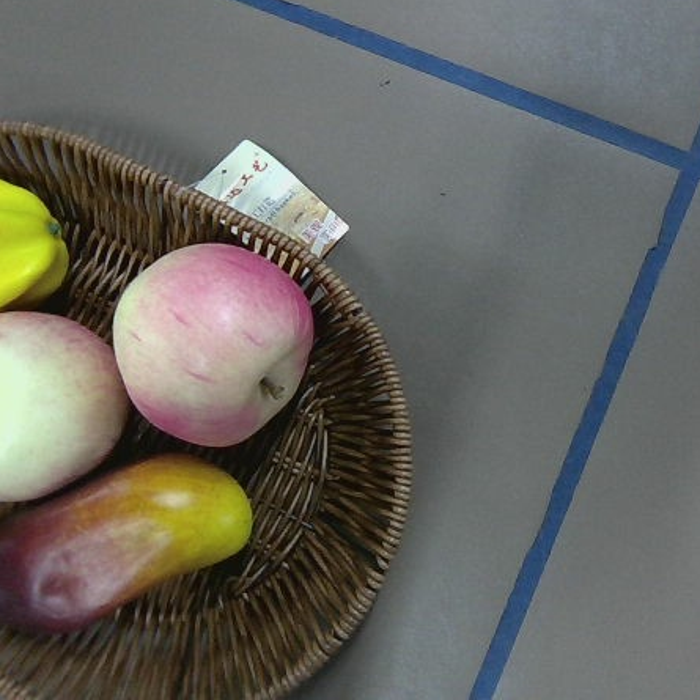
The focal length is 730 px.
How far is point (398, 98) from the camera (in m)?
0.370
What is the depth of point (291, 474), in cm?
34.8
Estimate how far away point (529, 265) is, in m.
0.358
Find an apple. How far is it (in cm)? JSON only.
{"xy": [214, 323], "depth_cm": 27.4}
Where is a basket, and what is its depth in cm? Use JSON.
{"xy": [243, 628], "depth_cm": 32.9}
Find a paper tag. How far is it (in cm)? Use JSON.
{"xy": [249, 181], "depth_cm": 36.1}
